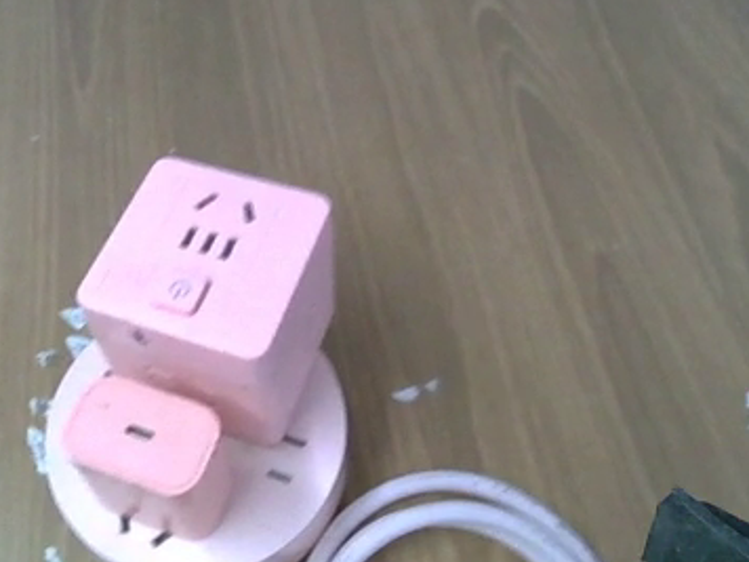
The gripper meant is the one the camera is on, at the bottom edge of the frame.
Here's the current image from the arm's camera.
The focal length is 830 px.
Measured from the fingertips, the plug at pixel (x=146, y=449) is 13.4 cm away.
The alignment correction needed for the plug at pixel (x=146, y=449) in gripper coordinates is 3.2 cm to the left and 7.1 cm down.
